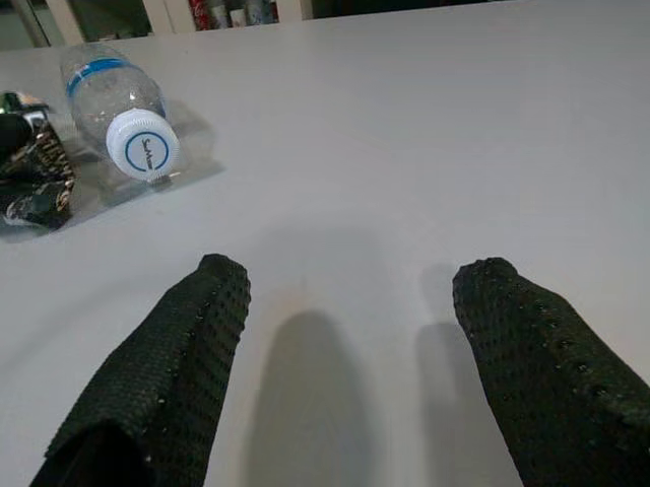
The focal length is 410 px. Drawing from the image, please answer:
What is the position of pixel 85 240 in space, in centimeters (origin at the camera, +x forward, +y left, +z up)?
(20.7, 11.7, 0.0)

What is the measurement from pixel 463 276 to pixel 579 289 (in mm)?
66

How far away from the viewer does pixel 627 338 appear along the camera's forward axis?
0.121 metres

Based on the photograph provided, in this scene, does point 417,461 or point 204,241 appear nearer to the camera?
point 417,461

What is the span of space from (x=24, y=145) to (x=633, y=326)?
0.830 feet

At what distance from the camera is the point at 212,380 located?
0.074 meters

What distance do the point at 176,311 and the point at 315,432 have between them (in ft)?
0.202

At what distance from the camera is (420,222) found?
181mm

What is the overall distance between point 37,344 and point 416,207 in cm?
16.2

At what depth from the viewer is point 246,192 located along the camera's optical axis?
0.733 feet

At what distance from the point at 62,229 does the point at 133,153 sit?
0.182ft

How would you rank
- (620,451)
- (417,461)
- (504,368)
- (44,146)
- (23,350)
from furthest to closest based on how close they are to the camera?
(44,146) > (23,350) > (417,461) > (504,368) > (620,451)

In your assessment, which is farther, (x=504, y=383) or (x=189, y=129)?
(x=189, y=129)

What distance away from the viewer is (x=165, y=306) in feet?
0.242

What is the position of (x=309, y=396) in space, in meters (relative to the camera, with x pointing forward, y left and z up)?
(0.122, 0.004, -0.046)

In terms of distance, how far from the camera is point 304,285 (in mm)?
160

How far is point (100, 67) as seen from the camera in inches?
9.25

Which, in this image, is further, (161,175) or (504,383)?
(161,175)

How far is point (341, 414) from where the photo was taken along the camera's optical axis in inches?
4.58

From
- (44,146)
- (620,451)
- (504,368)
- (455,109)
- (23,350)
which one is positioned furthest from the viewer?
(455,109)

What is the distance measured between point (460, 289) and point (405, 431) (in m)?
0.041

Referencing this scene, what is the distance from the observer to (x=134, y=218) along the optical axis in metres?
0.218

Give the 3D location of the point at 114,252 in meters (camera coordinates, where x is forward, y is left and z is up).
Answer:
(0.197, 0.098, -0.005)
